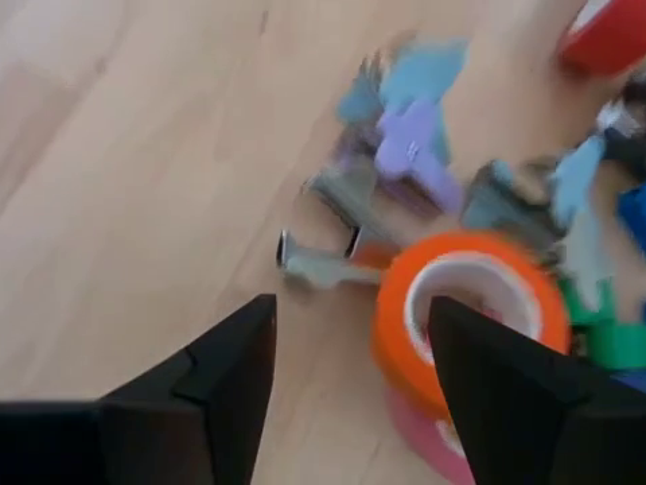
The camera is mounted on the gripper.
A person stands across from the camera looking straight at it. To that person, is the orange tape roll at x=470, y=262 on the left or right side of the red roll at x=619, y=27?
[A] left [B] right
B
Suppose a half-photo thumbnail must include the orange tape roll at x=470, y=262. Which half, left or right, should it show?
[A] right [B] left
A
Counting everything to the gripper's left as seen by the camera, is the red roll at x=619, y=27 one of the things counted?
[A] yes [B] no
B
